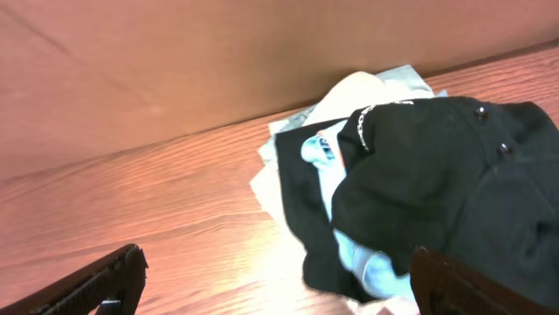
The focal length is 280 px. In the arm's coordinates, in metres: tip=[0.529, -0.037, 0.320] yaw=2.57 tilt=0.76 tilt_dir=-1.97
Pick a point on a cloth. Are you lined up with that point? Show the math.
Cloth: pixel (368, 262)
Going straight down, the gripper lands at: (312, 253)
Gap right in the picture ≈ 0.053 m
Gap up in the picture ≈ -0.008 m
Picture right, in the arm's axes = (cos(yaw), sin(yaw)) = (cos(2.57), sin(2.57)) = (-0.841, 0.541)
Picture up, in the arm's axes = (-sin(yaw), cos(yaw)) = (-0.541, -0.841)
Move = gap right × picture right + gap up × picture up = 0.053 × (-0.841, 0.541) + (-0.008) × (-0.541, -0.841) = (-0.040, 0.035) m
Target = tip + move = (0.529, -0.037) + (-0.040, 0.035) = (0.489, -0.002) m
Length of the move = √((-0.040)² + 0.035²) = 0.053 m
Lined up (within 0.02 m)? 0.053 ≥ 0.02, so no
